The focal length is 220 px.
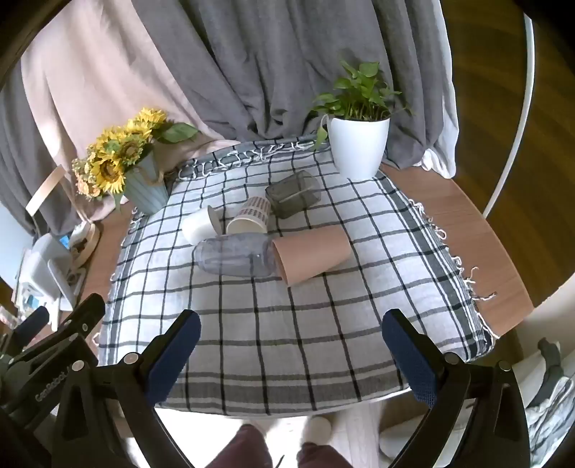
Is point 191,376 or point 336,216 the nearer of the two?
point 191,376

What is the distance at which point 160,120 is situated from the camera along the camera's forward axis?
0.41 metres

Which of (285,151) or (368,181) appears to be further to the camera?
(285,151)

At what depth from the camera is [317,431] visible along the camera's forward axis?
0.70 m

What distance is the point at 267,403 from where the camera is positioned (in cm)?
23.7

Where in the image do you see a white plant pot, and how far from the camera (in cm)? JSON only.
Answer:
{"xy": [359, 148], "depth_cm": 40.9}

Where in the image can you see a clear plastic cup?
[234,254]

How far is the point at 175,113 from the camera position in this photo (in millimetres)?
459

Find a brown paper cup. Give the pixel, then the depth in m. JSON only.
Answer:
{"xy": [311, 254], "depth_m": 0.305}

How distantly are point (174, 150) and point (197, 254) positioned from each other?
1.314 ft

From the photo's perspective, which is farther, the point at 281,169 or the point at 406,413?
the point at 406,413

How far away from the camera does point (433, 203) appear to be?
0.41 meters

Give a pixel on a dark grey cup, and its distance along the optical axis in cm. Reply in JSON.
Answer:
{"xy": [293, 193], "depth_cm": 40.5}

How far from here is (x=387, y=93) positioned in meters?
0.36

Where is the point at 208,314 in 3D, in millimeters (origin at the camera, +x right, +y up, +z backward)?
(-134, -108, -331)

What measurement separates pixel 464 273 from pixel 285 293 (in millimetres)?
322

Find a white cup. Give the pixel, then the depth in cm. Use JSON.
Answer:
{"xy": [198, 226], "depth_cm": 38.4}

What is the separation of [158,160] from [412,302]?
0.64m

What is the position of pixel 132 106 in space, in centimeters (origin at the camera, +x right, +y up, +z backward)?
(-43.8, 38.8, -40.0)

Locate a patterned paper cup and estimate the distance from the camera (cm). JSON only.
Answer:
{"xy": [250, 216], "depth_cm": 35.7}

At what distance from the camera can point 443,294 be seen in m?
0.29

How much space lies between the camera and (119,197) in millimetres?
376

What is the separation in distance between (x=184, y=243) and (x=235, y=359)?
27.3 centimetres
